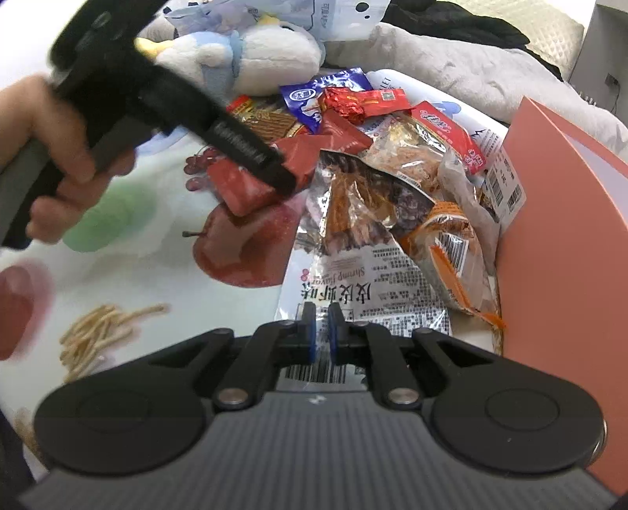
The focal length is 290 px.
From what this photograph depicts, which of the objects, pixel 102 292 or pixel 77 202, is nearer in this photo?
pixel 77 202

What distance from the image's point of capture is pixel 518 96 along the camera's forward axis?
14.39 inches

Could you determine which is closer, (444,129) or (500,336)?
(500,336)

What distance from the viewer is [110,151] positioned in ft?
0.372

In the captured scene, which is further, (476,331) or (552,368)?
(476,331)

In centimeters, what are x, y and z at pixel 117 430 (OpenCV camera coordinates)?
(-3.9, 3.6, 3.7)

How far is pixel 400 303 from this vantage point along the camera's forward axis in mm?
163

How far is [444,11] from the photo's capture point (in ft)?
1.693

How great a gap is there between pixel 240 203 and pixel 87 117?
0.129 m

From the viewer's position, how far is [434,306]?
0.525 feet

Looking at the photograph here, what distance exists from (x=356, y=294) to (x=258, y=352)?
0.103m

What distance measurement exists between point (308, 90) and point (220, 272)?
25.8cm

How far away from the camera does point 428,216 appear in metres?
0.166

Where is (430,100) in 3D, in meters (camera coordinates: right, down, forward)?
(0.133, -0.170, 0.298)

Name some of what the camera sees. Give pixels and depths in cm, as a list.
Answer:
- white shrimp-flavour packet [377, 290]: 16.8 cm

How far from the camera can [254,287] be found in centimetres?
17.7

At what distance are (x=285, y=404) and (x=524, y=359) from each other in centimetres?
15.4

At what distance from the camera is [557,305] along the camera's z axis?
0.381 ft
